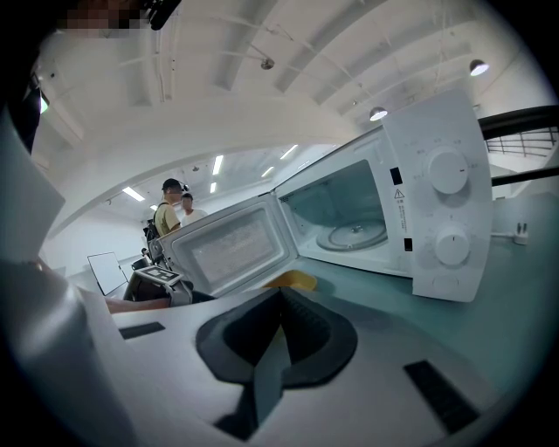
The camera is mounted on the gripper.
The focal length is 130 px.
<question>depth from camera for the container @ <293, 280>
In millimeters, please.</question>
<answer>314</answer>
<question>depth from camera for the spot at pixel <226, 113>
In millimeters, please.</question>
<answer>1940</answer>
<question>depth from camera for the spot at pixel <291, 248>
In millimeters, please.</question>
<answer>424</answer>
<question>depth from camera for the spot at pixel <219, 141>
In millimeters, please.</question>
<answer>1875</answer>
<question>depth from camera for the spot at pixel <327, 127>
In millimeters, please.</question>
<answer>3448</answer>
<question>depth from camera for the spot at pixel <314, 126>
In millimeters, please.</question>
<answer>3136</answer>
